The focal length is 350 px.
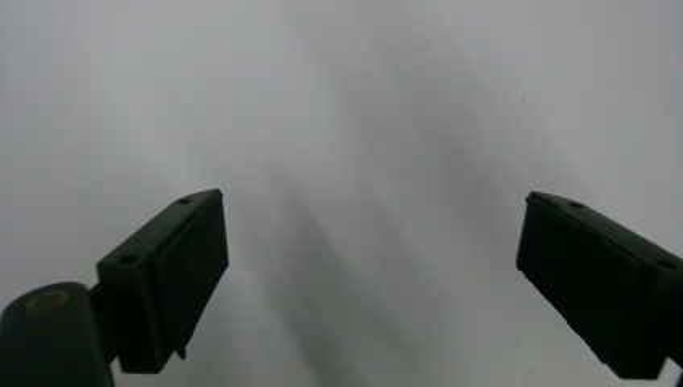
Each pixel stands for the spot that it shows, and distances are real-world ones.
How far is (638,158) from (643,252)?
122mm

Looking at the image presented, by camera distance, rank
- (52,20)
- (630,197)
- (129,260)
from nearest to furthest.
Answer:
1. (129,260)
2. (52,20)
3. (630,197)

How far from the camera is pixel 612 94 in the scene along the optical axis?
0.500ft

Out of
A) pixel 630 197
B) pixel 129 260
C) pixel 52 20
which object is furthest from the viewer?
pixel 630 197

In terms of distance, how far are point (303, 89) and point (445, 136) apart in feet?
0.201

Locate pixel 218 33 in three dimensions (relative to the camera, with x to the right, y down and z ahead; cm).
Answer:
(-4.8, -6.3, 13.7)

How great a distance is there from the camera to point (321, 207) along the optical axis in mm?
140

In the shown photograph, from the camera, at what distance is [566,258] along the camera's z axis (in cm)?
7.8

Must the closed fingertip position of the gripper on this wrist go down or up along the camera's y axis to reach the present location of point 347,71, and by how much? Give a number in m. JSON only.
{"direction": "up", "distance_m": 0.056}

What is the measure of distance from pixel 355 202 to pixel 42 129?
0.122m

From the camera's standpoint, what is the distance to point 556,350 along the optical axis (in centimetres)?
15.0

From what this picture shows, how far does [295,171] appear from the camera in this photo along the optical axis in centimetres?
13.9

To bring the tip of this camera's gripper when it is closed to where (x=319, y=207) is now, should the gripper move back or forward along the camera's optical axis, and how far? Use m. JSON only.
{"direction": "forward", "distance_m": 0.028}

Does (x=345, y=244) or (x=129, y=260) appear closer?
(x=129, y=260)

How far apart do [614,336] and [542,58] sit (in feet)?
0.408

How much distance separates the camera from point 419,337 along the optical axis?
0.144m

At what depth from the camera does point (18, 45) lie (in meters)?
0.131

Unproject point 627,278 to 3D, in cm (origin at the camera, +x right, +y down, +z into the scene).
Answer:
(5.2, 1.5, 6.3)

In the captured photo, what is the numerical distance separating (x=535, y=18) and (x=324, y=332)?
0.160 meters

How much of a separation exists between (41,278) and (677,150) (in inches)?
10.58

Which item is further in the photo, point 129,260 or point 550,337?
point 550,337

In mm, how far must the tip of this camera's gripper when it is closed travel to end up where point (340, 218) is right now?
30

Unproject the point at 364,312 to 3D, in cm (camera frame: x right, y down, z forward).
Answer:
(1.0, 4.8, 14.2)

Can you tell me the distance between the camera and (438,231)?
0.145 metres

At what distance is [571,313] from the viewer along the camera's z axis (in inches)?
3.04

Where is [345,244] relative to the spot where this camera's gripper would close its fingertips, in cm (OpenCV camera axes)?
(-0.7, 1.4, 2.9)

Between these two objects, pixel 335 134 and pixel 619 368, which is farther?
pixel 335 134
